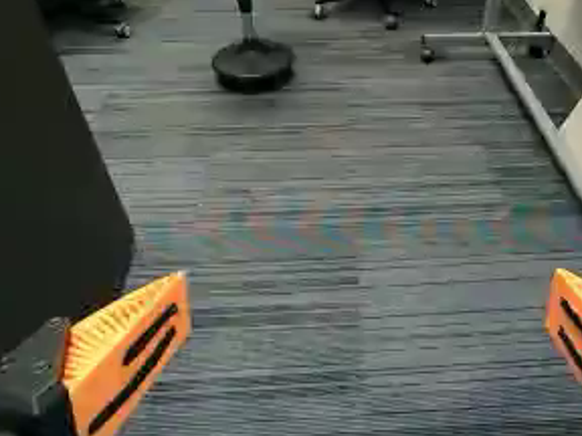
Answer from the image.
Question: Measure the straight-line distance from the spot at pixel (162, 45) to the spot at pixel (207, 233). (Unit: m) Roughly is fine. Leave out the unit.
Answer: 1.2

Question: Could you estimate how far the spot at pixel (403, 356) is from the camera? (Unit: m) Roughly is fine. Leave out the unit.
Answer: 1.1

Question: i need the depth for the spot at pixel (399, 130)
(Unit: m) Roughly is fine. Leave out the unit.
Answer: 1.6

